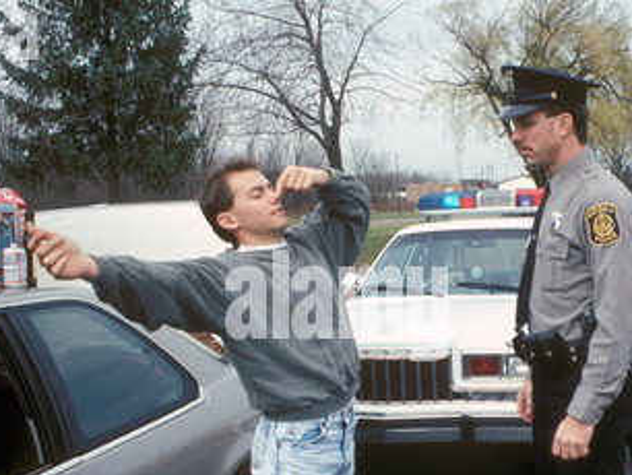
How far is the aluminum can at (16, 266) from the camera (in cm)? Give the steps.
Edge pixels: (15, 244), (15, 287)
Physical size: about 14.6 cm
Apparent size = 287 - 244 = 43 px
Focal length: about 860 px
Depth = focal length * physical size / apparent size = 860 * 14.6 / 43 = 292.0 cm
